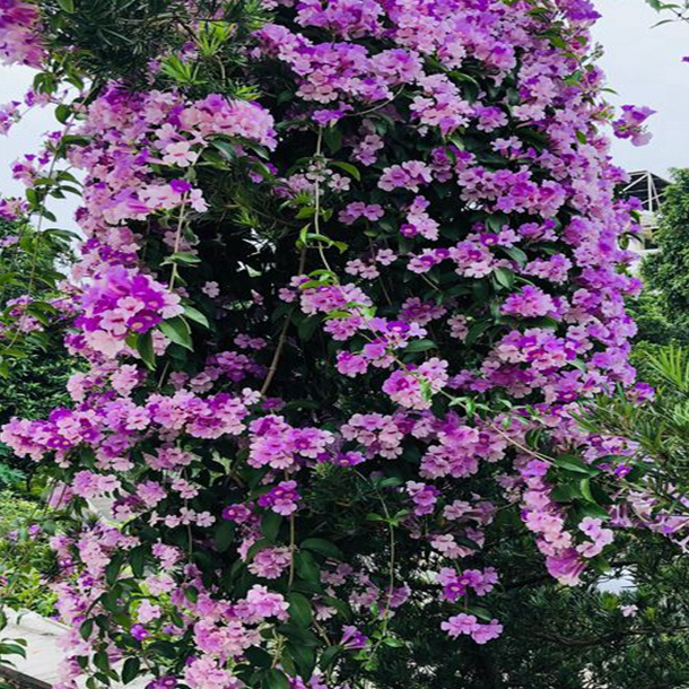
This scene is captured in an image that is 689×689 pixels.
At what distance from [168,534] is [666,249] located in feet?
47.1

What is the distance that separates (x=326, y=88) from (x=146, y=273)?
417mm

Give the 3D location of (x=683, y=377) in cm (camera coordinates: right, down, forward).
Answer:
(50, 5, 127)

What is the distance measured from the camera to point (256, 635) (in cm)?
133

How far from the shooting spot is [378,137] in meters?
1.47

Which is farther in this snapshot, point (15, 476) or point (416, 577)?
point (15, 476)

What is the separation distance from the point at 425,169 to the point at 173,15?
473mm

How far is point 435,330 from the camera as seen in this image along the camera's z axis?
5.08 feet

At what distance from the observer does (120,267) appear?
118 cm

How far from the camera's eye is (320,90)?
4.63ft

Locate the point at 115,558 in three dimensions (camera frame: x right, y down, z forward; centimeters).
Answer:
(-40, 37, 147)

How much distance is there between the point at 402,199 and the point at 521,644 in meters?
1.05

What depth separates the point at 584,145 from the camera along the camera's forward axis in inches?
65.9

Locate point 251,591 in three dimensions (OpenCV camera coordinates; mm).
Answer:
(-141, 375, 1297)

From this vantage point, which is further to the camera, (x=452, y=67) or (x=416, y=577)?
(x=416, y=577)

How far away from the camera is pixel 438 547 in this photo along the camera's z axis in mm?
1462

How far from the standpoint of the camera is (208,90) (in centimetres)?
133

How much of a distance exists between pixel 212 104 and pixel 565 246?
739 mm

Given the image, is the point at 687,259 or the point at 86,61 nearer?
the point at 86,61

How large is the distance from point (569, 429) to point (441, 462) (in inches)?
8.4

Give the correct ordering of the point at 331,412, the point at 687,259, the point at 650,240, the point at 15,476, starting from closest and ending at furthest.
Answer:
1. the point at 331,412
2. the point at 15,476
3. the point at 687,259
4. the point at 650,240

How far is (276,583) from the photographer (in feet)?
4.49

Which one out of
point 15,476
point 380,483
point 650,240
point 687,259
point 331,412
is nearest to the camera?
point 380,483
